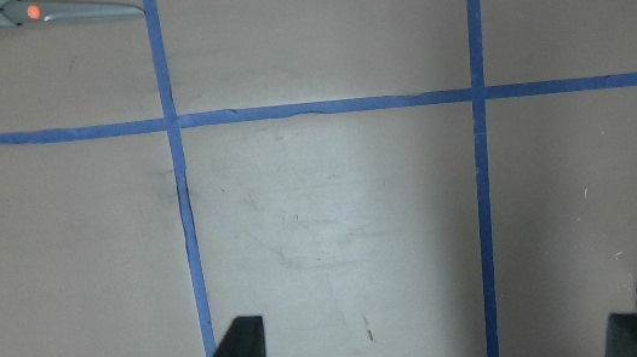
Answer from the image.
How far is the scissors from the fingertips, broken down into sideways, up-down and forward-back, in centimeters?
left 30.1, then up 10.7, then forward 28.2
